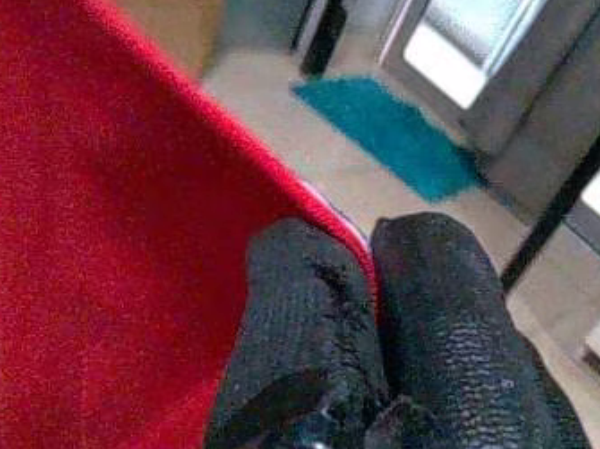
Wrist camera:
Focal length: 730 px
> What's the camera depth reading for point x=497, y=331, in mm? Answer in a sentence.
In camera coordinates, point x=497, y=331 has a depth of 68 mm.
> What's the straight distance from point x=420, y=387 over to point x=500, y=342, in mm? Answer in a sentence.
The estimated distance from point x=500, y=342 to point x=420, y=387 is 9 mm.
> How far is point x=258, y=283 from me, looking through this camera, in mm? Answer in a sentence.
Point x=258, y=283 is at a depth of 77 mm.
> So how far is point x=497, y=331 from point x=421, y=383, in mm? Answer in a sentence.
Measured point to point, point x=497, y=331 and point x=421, y=383 are 9 mm apart.
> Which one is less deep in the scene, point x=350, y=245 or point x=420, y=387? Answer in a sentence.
Between point x=350, y=245 and point x=420, y=387, the one that comes first in depth is point x=420, y=387.
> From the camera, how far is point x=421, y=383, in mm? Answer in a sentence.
In camera coordinates, point x=421, y=383 has a depth of 65 mm.
